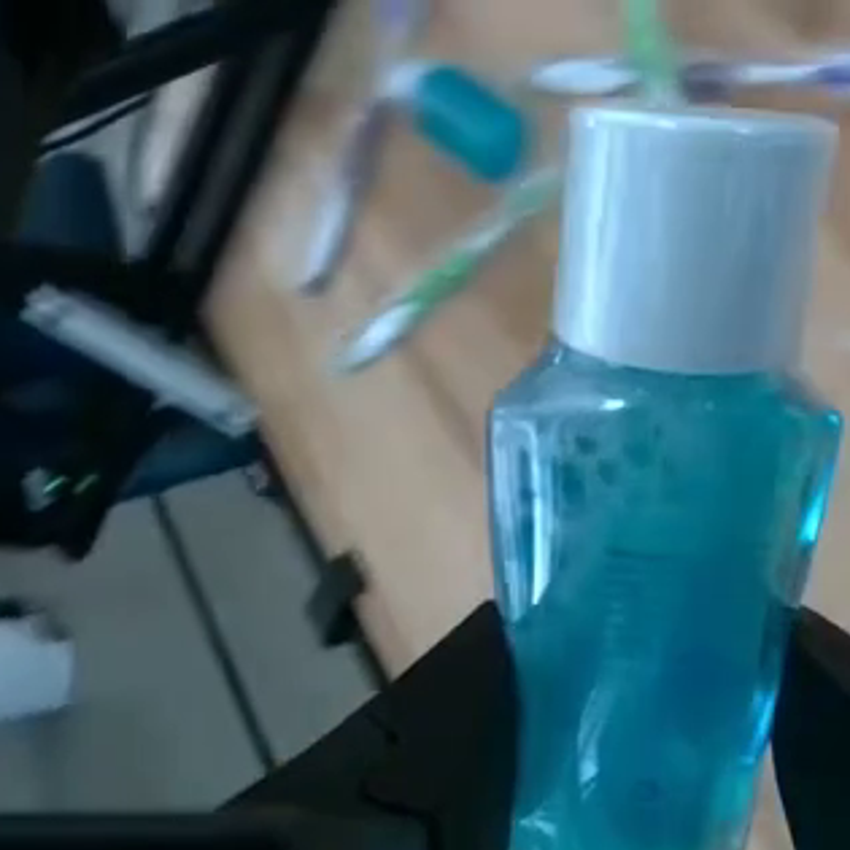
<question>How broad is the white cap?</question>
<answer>Probably around 0.9 inches.</answer>
